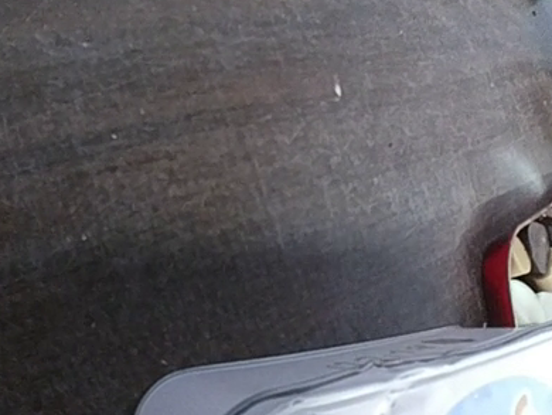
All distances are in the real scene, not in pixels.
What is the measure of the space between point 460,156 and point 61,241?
21.2cm

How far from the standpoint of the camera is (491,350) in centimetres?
12.8

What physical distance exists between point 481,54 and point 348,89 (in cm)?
15.5

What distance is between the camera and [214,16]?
16.8 centimetres

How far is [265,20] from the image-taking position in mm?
183

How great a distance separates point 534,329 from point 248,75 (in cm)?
14.1

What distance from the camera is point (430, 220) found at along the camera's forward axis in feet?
0.74

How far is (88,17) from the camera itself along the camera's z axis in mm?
138

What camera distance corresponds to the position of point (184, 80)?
15.6cm

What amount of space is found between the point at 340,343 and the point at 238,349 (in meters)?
0.05

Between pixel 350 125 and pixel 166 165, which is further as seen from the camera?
pixel 350 125

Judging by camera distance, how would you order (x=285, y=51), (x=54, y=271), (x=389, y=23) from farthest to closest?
(x=389, y=23), (x=285, y=51), (x=54, y=271)

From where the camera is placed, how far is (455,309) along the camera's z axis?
0.23 metres

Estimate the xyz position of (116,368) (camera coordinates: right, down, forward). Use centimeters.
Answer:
(-4.5, 4.6, 12.6)

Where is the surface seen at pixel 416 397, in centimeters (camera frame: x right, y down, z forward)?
(3.4, 4.5, 10.5)

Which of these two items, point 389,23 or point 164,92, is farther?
point 389,23

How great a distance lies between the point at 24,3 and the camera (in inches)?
4.94

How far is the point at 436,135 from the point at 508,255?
0.244ft

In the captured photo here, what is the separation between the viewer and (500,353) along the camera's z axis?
0.13m

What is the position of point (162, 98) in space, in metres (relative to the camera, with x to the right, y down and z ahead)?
(-0.037, -0.036, 0.149)

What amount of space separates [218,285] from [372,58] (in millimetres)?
136

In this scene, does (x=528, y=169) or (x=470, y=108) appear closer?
(x=470, y=108)

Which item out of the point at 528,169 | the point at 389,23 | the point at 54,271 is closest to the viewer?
the point at 54,271
